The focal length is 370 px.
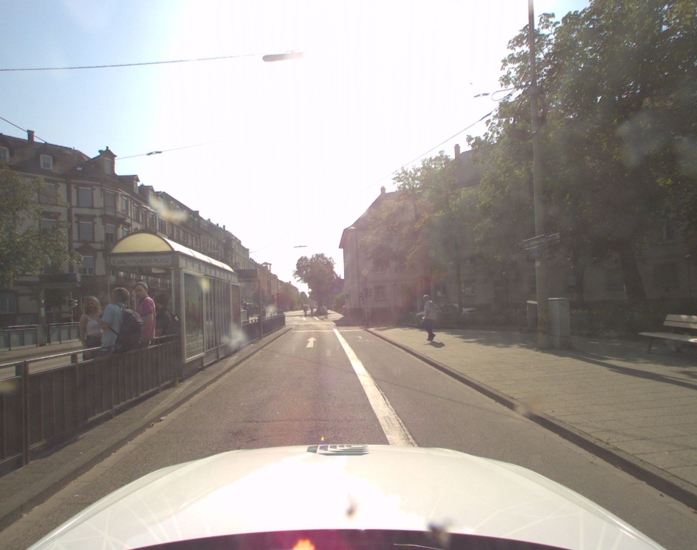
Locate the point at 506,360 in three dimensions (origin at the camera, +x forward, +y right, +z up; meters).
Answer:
(8.94, 3.75, -2.02)

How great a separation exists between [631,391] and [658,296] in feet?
94.6

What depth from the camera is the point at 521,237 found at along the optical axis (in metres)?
15.2

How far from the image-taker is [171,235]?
2239 inches

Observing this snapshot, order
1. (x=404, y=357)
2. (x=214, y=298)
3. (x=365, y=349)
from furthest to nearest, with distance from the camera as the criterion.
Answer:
(x=365, y=349) → (x=404, y=357) → (x=214, y=298)

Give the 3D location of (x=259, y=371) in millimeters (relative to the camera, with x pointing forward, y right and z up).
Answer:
(8830, -2177, -2317)

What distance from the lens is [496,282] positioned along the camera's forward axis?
37.5 metres

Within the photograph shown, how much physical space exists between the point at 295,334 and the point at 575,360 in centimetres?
1598

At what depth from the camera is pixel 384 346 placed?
551 inches

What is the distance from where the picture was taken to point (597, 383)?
6.32 meters

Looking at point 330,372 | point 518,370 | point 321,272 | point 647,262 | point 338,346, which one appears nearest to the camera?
point 518,370

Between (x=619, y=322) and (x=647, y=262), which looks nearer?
(x=619, y=322)

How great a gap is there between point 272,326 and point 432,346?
10453mm

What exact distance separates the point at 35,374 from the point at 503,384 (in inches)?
450

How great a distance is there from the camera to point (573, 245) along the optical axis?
58.7ft

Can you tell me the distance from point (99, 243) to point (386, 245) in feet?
99.6

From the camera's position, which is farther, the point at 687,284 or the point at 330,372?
the point at 687,284

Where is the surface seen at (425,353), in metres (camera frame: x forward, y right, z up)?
(10.91, 2.24, -2.30)

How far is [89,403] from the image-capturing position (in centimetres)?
419

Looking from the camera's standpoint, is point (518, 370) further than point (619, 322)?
No

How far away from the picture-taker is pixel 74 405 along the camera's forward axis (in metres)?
3.98

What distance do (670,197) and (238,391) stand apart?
1655 centimetres

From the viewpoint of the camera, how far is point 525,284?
35340 millimetres
